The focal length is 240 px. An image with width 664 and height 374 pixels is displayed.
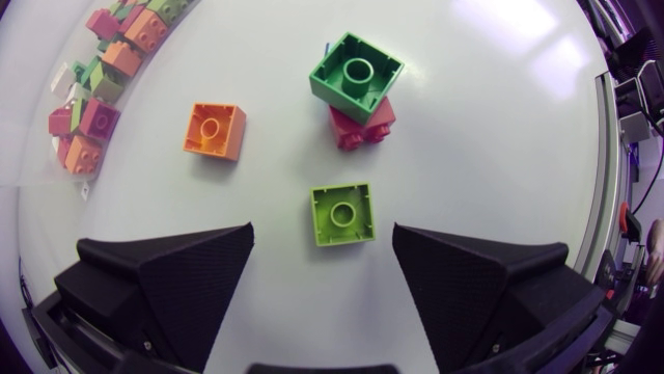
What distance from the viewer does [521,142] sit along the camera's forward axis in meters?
0.14

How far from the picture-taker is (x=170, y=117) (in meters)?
0.15

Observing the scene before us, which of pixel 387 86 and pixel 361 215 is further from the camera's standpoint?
pixel 361 215

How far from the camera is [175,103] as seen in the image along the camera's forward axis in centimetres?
15.5

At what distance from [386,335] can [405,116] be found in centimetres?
15.3

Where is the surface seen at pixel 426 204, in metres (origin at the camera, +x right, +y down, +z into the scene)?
(0.068, 0.023, 0.141)

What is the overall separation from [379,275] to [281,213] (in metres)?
0.07

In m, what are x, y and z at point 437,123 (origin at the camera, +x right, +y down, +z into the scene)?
(0.079, -0.032, 0.147)

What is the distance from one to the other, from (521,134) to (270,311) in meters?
0.24

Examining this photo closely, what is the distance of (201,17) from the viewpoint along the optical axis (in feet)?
0.54

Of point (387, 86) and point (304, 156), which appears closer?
point (387, 86)

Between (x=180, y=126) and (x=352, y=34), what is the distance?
13.7cm

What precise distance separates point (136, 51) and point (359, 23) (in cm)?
19.2

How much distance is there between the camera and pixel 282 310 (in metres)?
0.14

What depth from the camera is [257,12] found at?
16.1 centimetres

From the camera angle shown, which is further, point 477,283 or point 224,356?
point 224,356

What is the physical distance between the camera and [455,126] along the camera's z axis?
146 mm

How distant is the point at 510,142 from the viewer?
0.470ft

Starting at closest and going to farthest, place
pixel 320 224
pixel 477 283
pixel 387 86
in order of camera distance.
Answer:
pixel 477 283
pixel 387 86
pixel 320 224

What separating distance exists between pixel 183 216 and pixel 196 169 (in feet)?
0.12

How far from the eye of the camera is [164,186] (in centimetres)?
14.8

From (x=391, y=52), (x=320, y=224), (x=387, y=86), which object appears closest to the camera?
(x=387, y=86)

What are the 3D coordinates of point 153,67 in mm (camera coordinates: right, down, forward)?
(-156, -95, 161)
